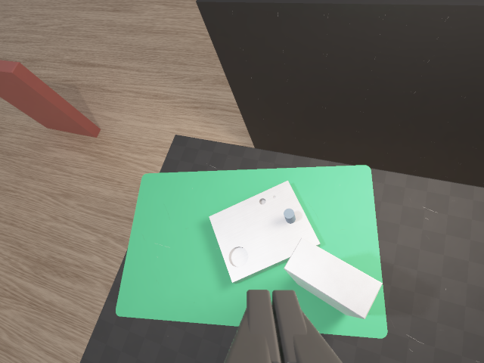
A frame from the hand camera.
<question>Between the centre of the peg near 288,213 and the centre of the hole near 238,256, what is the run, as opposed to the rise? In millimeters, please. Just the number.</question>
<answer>129</answer>
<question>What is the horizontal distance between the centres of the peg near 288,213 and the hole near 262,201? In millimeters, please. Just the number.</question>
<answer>70</answer>
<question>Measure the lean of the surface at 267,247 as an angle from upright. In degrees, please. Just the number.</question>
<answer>90</answer>
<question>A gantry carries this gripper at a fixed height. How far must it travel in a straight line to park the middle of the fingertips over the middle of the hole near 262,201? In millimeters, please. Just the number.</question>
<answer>220</answer>
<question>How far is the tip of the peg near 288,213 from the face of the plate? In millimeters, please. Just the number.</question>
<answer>39</answer>
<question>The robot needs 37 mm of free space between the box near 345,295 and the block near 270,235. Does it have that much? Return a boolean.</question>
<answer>False</answer>
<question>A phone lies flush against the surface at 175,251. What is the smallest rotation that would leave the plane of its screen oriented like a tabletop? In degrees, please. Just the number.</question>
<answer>0</answer>
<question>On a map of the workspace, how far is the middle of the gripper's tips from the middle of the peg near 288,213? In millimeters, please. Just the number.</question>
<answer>166</answer>
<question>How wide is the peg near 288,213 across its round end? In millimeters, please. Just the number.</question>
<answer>20</answer>
